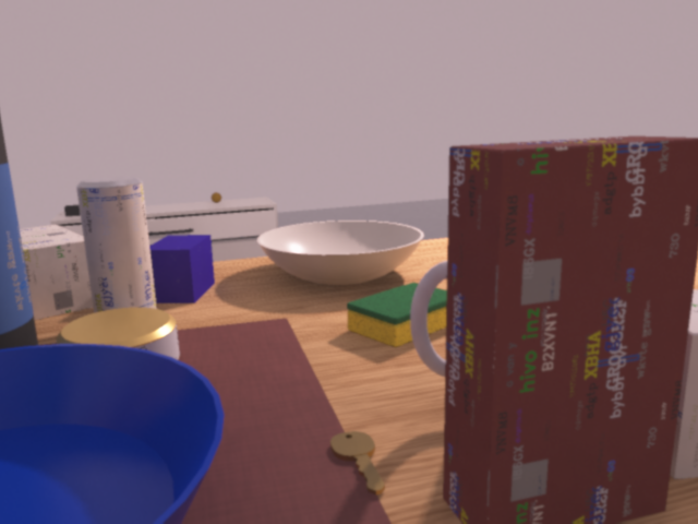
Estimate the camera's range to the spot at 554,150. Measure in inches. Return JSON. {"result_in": 8.2}
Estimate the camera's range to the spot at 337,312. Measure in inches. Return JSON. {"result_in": 21.4}
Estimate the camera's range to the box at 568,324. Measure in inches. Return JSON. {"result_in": 9.0}
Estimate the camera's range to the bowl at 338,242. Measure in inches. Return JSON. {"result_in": 29.1}
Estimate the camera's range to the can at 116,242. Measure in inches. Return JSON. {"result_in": 18.4}
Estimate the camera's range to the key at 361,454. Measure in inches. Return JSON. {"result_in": 12.1}
